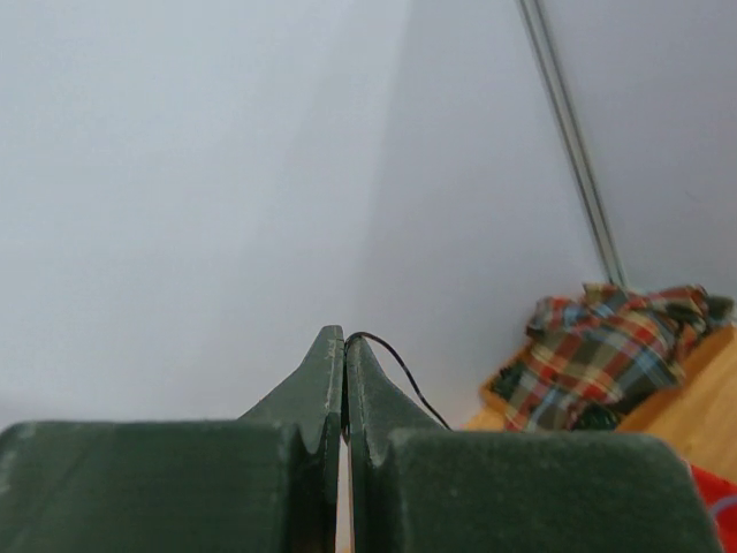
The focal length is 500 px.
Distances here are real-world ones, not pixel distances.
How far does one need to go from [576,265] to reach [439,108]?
1.570ft

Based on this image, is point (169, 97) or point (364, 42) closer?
point (169, 97)

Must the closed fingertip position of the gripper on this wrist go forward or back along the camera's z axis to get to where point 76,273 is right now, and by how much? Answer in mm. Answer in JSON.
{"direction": "forward", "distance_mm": 438}

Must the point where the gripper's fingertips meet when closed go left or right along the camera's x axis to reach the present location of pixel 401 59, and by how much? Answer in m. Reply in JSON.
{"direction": "right", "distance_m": 0.057}

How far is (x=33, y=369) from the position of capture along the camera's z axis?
0.58 meters

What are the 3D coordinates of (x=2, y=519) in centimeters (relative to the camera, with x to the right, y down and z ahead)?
(-2.3, 1.5, 3.0)

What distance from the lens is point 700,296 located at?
814mm

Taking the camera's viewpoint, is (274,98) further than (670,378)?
No

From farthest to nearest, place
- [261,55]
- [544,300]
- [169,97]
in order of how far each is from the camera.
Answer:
1. [544,300]
2. [261,55]
3. [169,97]

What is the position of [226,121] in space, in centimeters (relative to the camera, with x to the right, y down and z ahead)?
(-18.9, -20.5, 65.1)

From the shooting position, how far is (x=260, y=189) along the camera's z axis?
0.69m

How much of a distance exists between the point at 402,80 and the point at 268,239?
32.8 cm

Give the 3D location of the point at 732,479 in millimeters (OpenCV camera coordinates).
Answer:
(488, 273, 677)

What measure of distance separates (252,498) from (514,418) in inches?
35.07

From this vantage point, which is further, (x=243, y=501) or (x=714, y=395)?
(x=714, y=395)

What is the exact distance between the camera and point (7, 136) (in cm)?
53.1

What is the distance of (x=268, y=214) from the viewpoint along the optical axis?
70.1cm

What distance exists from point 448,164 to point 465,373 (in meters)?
0.39

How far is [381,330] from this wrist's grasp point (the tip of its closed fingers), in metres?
0.69

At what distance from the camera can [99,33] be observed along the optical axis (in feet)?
1.84

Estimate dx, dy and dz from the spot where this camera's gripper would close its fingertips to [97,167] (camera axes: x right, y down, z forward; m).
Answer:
(-0.319, -0.151, 0.433)

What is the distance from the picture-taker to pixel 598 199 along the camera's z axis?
3.384ft

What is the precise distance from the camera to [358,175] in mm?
767

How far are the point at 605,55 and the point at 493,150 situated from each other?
231mm

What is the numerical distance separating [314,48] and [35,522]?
75.0 centimetres

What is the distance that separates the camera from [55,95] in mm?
548

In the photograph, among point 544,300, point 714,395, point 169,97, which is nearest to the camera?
point 169,97
